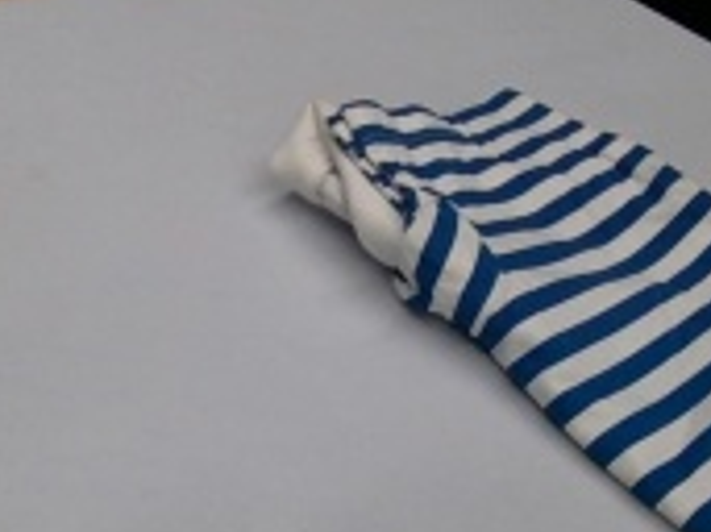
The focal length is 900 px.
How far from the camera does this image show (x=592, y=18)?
1.955 ft

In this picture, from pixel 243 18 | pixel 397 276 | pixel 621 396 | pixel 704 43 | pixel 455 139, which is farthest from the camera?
pixel 704 43

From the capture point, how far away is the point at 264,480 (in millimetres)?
268

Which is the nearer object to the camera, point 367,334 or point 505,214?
point 367,334

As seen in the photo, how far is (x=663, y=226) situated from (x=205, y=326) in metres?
0.196

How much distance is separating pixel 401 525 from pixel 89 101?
24.8 cm

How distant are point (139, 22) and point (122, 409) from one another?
26.5cm

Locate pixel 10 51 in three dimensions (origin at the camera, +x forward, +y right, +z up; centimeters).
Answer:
(42.8, -16.6, 10.3)

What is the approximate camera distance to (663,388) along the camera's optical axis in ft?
1.049

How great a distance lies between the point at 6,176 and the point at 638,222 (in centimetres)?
26.0

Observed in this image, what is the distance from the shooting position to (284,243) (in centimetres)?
35.8

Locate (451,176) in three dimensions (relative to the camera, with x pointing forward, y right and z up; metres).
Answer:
(0.372, 0.038, 0.036)

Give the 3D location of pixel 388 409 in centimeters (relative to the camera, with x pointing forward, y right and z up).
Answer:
(30.2, 1.1, -4.8)

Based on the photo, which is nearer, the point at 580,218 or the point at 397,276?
the point at 397,276

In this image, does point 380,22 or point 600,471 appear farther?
point 380,22

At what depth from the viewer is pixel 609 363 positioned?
1.051 feet

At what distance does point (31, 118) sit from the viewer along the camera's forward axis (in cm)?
38.9

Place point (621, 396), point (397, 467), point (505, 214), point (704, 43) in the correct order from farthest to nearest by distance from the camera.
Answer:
point (704, 43) > point (505, 214) > point (621, 396) > point (397, 467)

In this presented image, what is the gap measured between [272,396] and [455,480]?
0.212 ft

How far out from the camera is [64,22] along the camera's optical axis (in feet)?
1.508

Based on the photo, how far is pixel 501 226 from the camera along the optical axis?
358mm

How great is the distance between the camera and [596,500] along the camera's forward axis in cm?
28.9
